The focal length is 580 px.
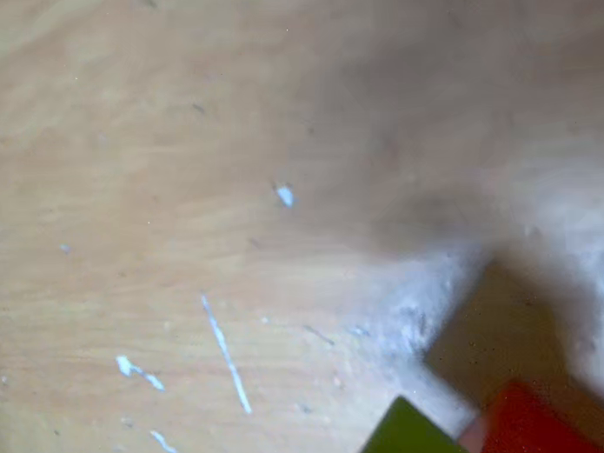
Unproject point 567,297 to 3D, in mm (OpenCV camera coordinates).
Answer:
(44, 11, 89)

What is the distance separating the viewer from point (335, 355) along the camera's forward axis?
12.7 cm

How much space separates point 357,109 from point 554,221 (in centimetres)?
3.7

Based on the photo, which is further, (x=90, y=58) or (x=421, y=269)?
(x=90, y=58)

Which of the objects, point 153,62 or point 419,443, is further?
point 153,62

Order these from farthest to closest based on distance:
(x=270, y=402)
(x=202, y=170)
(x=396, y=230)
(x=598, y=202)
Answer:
1. (x=270, y=402)
2. (x=202, y=170)
3. (x=396, y=230)
4. (x=598, y=202)

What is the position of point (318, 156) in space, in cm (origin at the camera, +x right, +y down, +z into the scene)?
(0.4, -1.2, 10.8)

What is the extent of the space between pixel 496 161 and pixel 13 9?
110 mm

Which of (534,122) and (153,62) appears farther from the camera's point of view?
(153,62)

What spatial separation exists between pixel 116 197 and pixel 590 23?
11.2cm

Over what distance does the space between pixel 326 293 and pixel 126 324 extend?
0.223ft

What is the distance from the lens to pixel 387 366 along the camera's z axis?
0.120 meters

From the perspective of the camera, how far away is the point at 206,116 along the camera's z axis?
0.392 feet

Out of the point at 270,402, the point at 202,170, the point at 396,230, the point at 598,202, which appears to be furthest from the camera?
the point at 270,402

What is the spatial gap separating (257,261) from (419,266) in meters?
0.038

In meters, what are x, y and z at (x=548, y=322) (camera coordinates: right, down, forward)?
(0.042, 0.015, 0.093)

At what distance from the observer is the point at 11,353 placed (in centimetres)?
21.3

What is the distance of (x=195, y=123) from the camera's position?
0.122 metres

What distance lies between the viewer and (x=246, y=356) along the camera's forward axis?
0.476 ft

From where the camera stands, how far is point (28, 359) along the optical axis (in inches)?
8.19

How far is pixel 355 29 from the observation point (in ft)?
0.303

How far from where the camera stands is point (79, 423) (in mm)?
208

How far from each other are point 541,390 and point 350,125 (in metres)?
0.056
